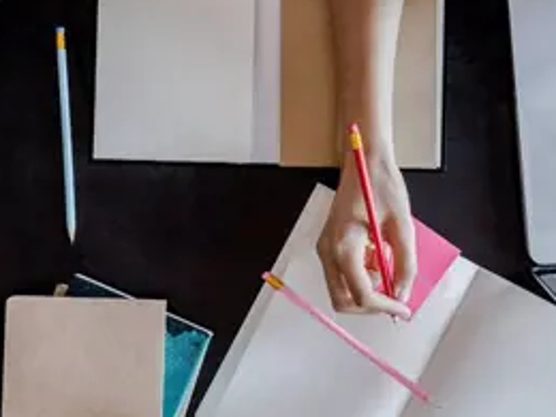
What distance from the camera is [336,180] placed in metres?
0.94

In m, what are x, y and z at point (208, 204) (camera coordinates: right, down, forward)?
(-0.06, 0.00, 0.94)

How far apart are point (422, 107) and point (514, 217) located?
4.7 inches

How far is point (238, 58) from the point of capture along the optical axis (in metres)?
0.93

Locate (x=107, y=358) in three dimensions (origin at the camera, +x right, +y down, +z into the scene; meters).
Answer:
(-0.14, 0.12, 0.89)

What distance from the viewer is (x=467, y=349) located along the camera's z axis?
36.8 inches

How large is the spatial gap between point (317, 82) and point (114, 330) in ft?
0.87

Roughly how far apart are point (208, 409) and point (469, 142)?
0.31m

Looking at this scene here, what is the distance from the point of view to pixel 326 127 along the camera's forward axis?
0.93 metres

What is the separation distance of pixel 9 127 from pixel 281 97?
0.76ft

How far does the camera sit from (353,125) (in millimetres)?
897

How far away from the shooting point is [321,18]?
36.7 inches

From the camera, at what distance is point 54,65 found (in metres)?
0.93

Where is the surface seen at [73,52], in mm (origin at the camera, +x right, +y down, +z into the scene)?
(-172, -132, 931)

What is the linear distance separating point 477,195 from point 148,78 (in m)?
0.29

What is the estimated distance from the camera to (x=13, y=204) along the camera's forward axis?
934 mm

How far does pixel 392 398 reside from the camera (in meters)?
0.94

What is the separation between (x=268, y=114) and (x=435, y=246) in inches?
7.0
